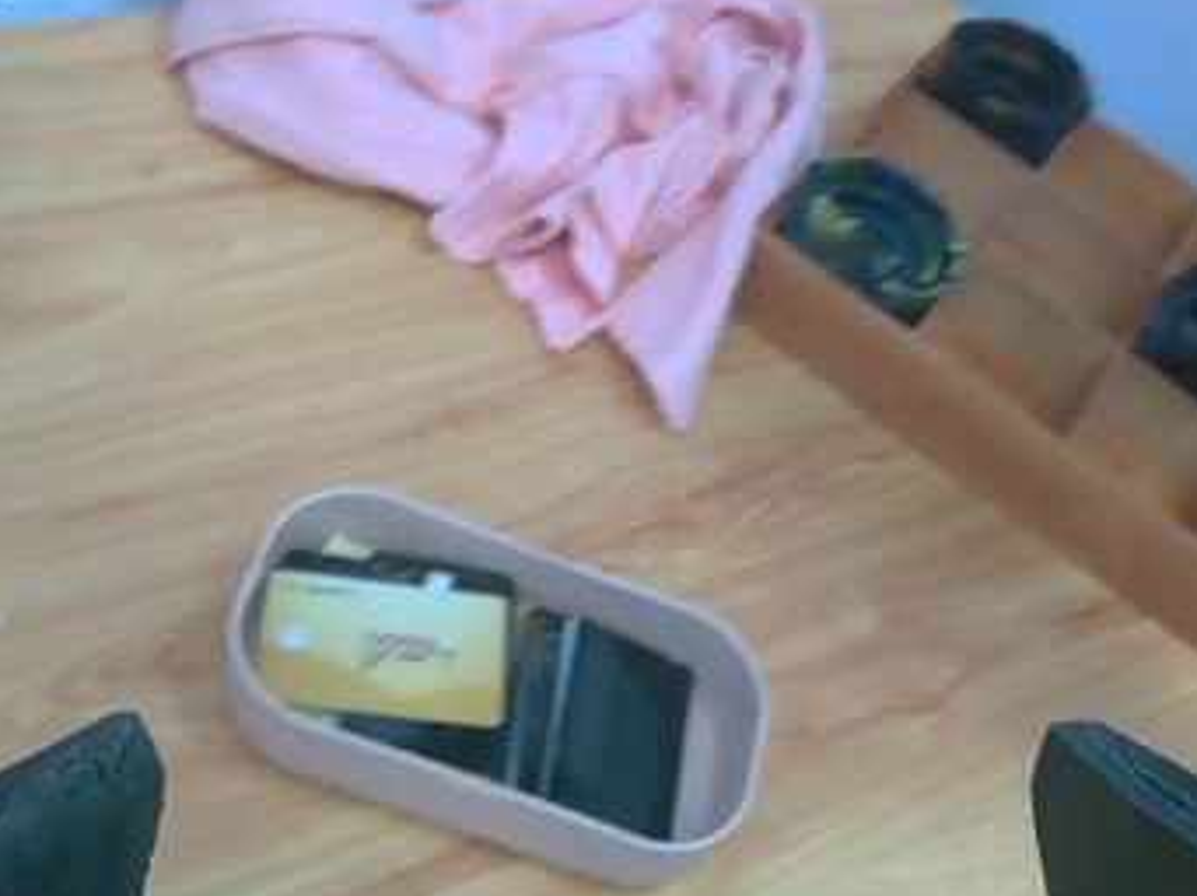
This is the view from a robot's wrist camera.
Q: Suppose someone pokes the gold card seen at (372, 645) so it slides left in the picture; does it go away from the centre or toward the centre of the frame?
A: away from the centre
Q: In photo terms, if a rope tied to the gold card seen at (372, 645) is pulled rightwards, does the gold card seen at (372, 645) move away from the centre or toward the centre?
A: toward the centre
